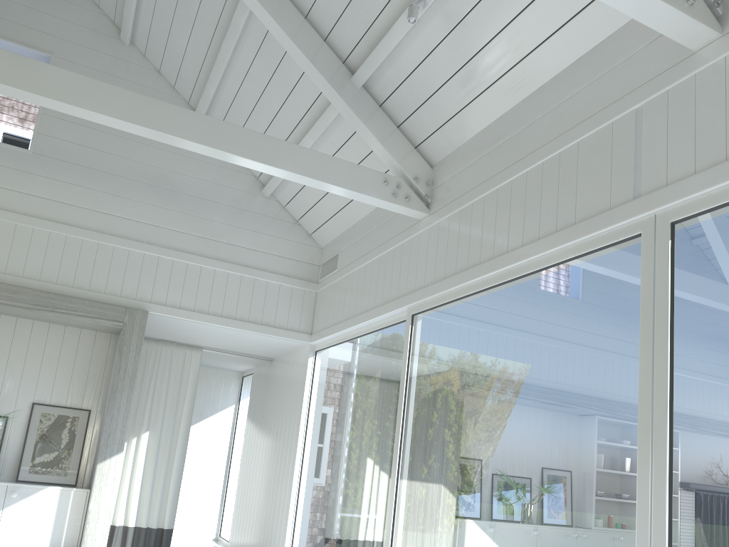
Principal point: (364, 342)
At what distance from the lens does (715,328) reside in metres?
2.40

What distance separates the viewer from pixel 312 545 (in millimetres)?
5716

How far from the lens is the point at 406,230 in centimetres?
493

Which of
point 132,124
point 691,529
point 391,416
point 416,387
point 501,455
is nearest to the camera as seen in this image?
point 691,529

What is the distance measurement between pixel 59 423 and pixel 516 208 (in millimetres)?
4507

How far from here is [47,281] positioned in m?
5.59

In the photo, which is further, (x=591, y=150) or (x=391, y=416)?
(x=391, y=416)

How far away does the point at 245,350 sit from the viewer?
7.40m

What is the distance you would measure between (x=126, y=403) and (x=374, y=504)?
2.48m

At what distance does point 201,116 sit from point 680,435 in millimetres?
3290

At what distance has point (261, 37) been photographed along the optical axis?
16.1ft

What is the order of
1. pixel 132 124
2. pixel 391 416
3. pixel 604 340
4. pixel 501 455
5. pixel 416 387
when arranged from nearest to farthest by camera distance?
pixel 604 340 → pixel 501 455 → pixel 132 124 → pixel 416 387 → pixel 391 416

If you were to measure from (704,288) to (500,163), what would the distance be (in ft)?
5.75

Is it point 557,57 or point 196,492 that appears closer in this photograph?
point 557,57

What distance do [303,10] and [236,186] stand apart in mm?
2340

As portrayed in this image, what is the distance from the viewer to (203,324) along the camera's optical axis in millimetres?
6151

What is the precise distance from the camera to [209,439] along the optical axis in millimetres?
9032

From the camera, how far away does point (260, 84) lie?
5.37 metres

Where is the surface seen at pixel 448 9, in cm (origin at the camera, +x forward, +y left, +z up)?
(368, -49, 195)

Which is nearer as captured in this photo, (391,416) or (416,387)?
(416,387)

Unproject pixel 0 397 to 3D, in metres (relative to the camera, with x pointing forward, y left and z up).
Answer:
(5.61, 3.25, -0.49)

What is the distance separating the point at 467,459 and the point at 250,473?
4622 millimetres

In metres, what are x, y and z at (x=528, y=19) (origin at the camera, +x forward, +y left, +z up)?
(3.41, -0.89, 1.76)
